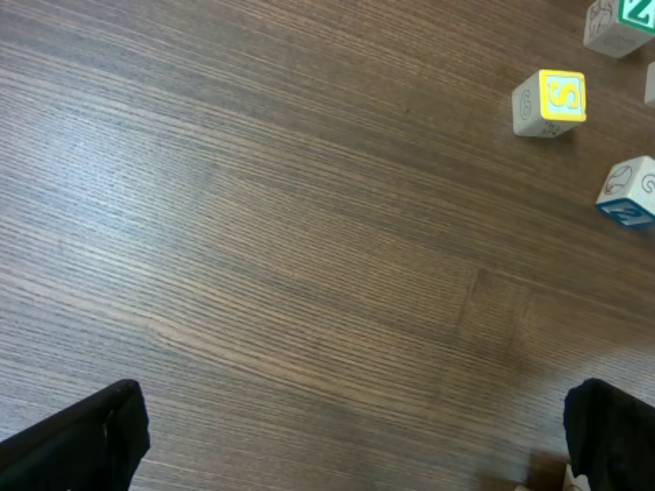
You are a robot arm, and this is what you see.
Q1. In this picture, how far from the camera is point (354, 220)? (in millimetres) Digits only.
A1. 256

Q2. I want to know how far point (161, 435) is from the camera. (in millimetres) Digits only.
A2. 234

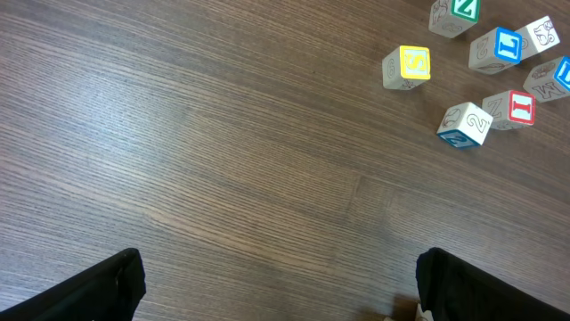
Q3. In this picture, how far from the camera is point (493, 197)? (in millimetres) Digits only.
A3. 294

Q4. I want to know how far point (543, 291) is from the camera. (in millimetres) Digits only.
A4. 296

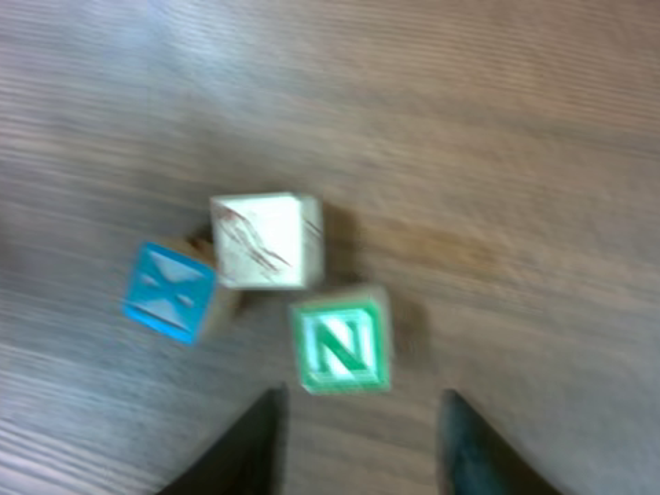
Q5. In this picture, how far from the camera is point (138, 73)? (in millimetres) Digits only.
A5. 188

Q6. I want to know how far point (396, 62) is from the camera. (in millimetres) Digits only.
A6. 165

